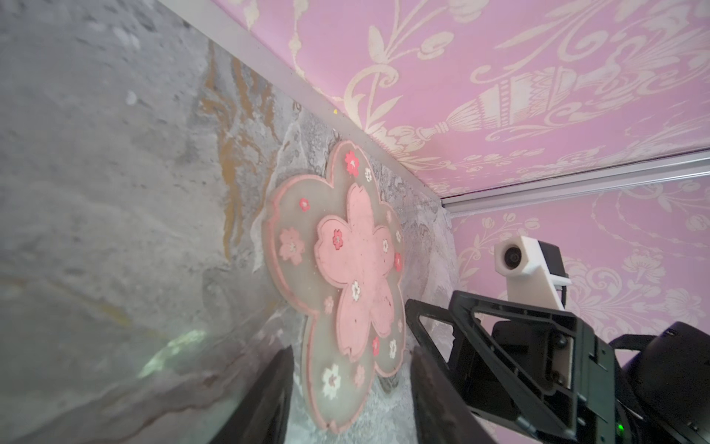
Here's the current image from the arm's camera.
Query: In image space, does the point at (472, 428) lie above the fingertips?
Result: no
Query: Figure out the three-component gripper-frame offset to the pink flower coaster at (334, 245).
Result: left by 0.3 in, then up by 0.5 in, then forward by 2.3 in
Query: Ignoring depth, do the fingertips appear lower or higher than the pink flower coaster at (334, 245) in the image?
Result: lower
